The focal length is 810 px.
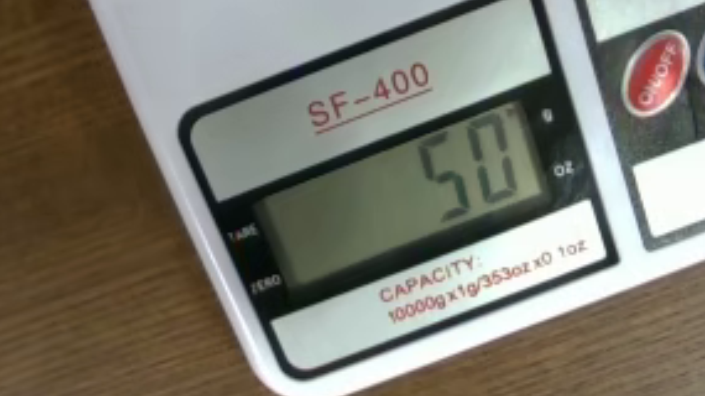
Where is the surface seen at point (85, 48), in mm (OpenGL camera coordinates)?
(-54, 30, -167)

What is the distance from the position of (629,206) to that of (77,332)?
0.117 m

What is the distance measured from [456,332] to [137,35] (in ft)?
0.265

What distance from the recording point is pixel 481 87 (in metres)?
0.147

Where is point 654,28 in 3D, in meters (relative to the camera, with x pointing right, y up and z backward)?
(0.055, 0.030, -0.147)

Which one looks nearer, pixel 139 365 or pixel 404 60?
pixel 404 60

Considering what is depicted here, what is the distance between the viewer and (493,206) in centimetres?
15.2

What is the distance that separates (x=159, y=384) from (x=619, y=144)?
0.107 m

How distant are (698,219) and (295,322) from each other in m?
0.081

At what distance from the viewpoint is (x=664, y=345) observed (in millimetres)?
172

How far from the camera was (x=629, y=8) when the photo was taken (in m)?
0.146

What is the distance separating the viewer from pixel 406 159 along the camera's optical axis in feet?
0.490

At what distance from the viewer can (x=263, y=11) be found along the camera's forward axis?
14.3cm

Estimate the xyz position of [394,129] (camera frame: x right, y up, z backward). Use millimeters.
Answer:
(8, 12, -148)

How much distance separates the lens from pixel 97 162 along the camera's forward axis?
0.555 ft

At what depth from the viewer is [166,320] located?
6.77 inches

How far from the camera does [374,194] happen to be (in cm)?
15.0

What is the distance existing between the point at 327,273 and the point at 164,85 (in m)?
0.045

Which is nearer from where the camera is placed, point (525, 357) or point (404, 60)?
point (404, 60)

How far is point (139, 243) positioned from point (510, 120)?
0.265 feet
